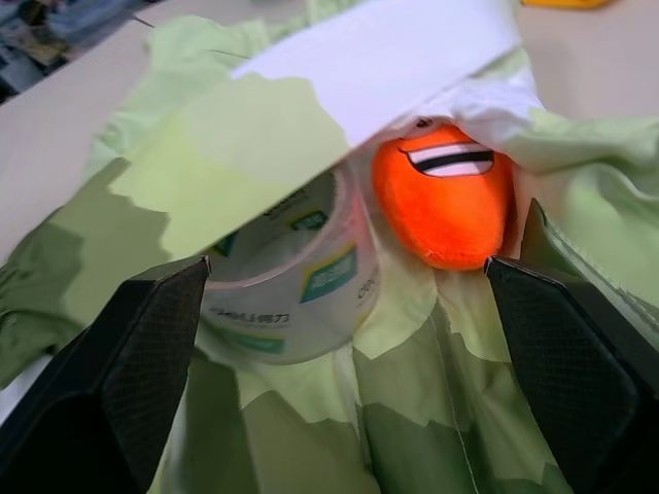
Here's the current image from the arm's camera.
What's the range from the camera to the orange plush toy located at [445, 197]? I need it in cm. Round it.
roughly 14 cm
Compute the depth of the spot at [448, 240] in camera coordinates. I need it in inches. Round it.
roughly 6 in
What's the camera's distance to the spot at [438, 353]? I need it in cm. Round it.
roughly 14 cm
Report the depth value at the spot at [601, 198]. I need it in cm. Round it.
roughly 11 cm
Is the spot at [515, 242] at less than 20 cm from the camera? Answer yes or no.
yes
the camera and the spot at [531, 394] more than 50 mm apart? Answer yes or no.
yes
